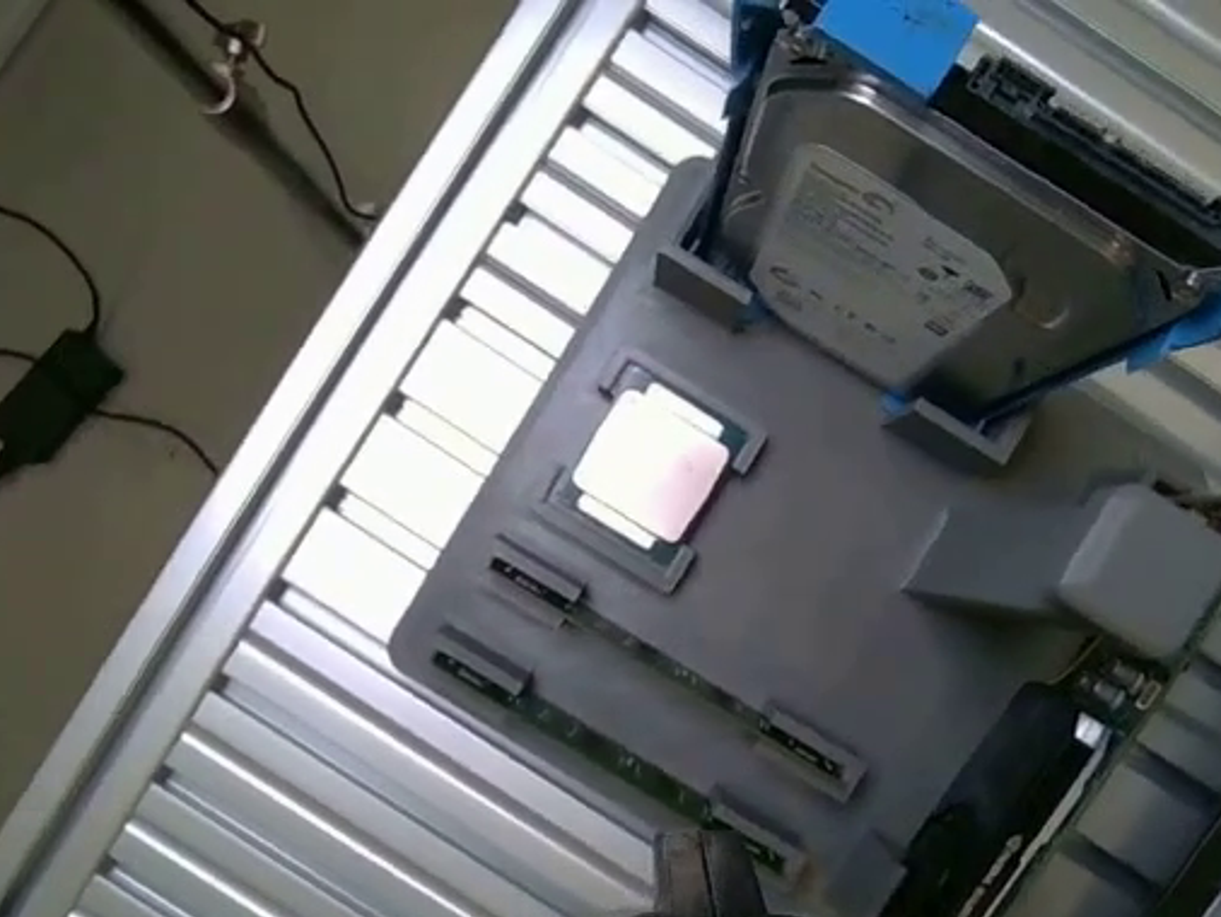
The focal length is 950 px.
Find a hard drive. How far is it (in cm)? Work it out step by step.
Position in the image: (966, 242)
Edge pixels: (754, 101), (1132, 344)
Apparent size = sqrt((1132 - 754)^2 + (344 - 101)^2) = 449 px
Physical size: about 9.9 cm
Depth = focal length * physical size / apparent size = 950 * 9.9 / 449 = 20.9 cm
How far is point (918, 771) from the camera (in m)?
0.330
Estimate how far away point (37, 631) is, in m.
1.223
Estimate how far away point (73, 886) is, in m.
0.347
